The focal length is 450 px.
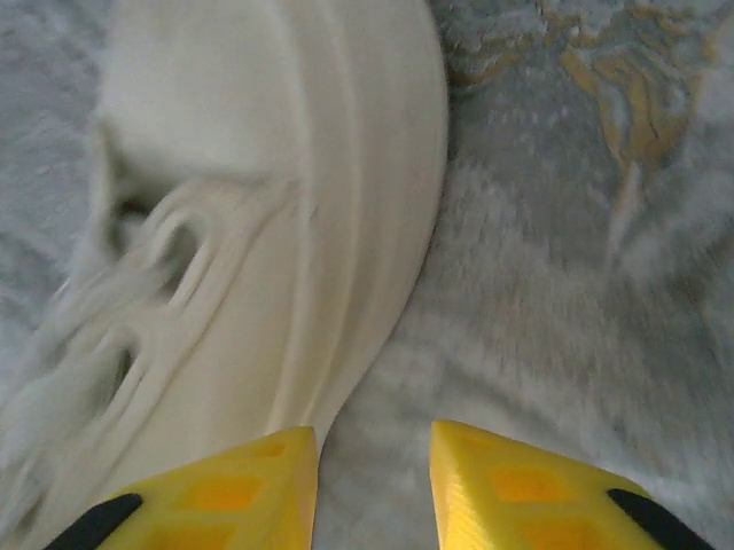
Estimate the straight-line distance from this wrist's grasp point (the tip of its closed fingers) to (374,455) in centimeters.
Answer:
5.5

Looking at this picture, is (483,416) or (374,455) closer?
(483,416)

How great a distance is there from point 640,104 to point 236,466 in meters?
0.101

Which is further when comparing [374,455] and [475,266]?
[374,455]

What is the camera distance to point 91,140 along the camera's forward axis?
203mm

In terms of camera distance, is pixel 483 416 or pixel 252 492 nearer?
pixel 252 492

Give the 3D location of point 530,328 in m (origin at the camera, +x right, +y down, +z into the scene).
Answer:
(0.039, 0.013, 0.108)

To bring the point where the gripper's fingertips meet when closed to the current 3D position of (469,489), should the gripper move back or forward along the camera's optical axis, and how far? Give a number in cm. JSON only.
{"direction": "back", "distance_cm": 2.9}

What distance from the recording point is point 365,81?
105 mm

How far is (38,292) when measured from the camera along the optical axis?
270 millimetres

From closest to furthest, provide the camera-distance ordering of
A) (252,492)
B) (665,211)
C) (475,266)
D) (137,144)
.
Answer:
(252,492) → (665,211) → (475,266) → (137,144)

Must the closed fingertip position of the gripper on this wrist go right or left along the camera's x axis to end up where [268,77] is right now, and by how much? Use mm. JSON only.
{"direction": "left", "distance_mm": 27}

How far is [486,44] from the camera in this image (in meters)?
0.101

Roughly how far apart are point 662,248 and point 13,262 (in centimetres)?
34.5

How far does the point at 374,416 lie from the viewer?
14.0cm

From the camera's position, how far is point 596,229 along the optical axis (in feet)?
0.316

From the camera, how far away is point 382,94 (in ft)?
0.346

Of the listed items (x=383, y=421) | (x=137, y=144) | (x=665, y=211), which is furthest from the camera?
(x=137, y=144)

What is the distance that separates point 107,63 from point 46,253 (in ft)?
0.414

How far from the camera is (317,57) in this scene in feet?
0.350

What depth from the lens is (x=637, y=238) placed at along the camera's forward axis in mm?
92

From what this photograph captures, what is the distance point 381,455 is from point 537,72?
0.380 feet

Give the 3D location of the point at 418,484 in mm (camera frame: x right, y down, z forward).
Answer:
(15, 64, 136)

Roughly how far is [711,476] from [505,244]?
0.065 metres

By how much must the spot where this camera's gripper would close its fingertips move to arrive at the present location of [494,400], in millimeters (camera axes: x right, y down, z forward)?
(32, -3, 23)

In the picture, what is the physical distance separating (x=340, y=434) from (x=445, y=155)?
0.096m

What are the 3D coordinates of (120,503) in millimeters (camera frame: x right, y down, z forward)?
(-35, 32, 63)
